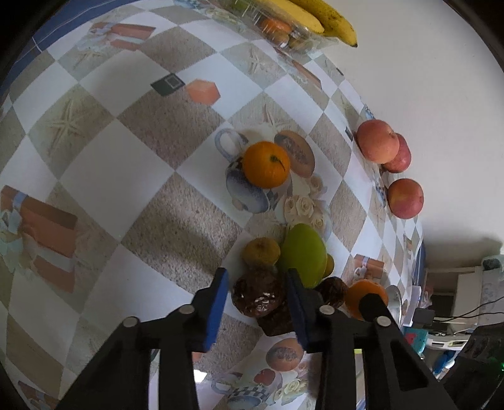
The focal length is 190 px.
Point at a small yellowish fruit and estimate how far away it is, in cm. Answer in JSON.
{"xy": [260, 251], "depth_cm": 13.6}
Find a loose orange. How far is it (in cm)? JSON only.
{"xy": [266, 164], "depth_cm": 13.3}
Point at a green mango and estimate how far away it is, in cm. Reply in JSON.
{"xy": [304, 255], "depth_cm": 13.9}
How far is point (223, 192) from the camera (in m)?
0.144
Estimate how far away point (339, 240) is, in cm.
20.9
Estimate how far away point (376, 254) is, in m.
0.249
